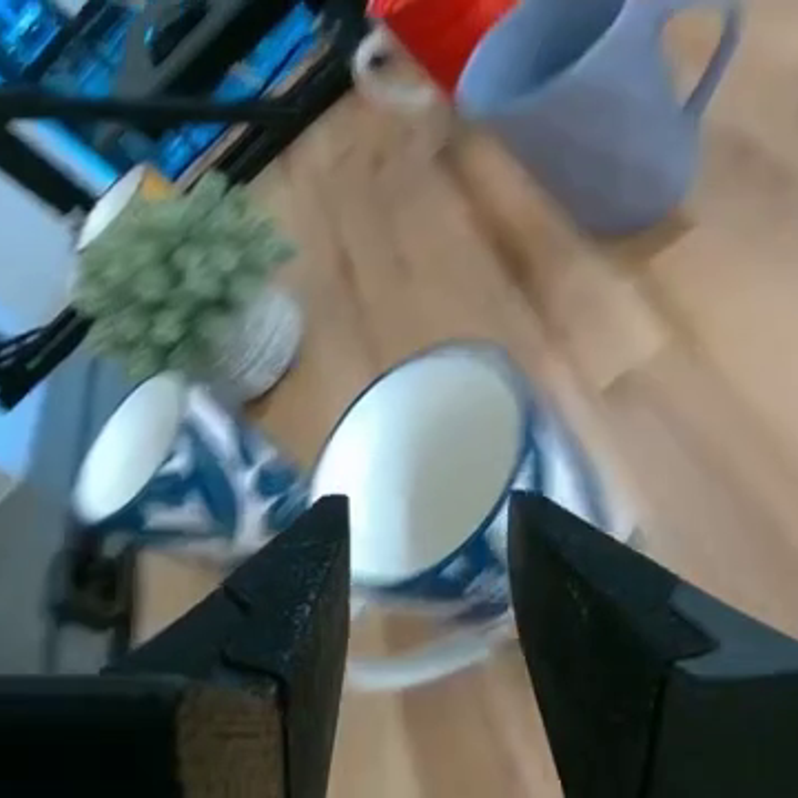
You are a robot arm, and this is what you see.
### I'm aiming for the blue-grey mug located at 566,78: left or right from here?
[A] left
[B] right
B

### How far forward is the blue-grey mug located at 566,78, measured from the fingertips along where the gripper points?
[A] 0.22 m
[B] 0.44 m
A

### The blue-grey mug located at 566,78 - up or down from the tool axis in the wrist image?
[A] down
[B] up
B

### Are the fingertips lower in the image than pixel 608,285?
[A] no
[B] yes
B

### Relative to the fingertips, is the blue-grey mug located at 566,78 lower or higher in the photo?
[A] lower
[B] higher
B

